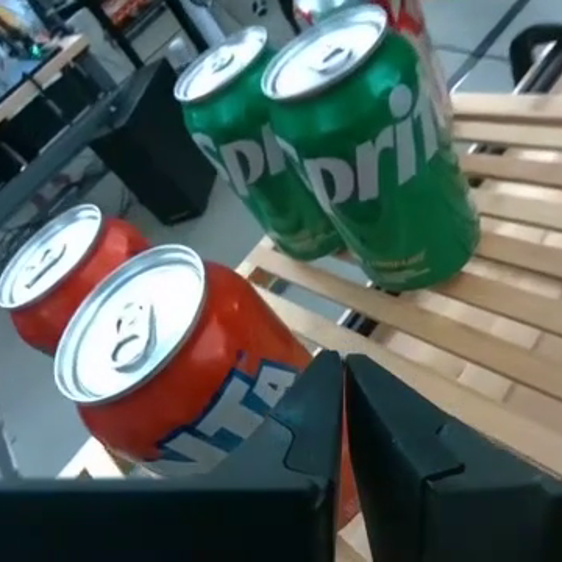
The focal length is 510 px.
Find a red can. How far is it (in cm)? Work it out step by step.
Position in the image: (85, 242)
Edge pixels: (15, 325), (111, 217)
Size in pixels = √((111 - 15)² + (325 - 217)²) = 144 px
Real size ≈ 5.5 cm
Distance = focal length × real size / size in pixels = 510 × 5.5 / 144 = 19.5 cm
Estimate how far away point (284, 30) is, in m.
3.375
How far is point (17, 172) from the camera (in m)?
2.533
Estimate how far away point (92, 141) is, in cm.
217.7
